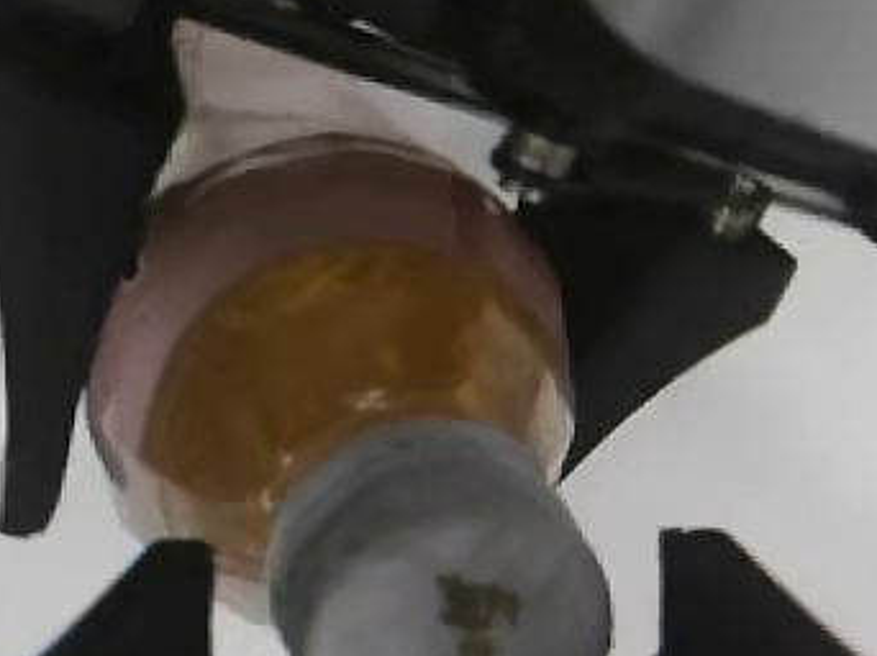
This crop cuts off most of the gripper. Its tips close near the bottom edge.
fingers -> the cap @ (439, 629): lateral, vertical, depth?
0.1 cm left; 1.0 cm up; 1.2 cm back.
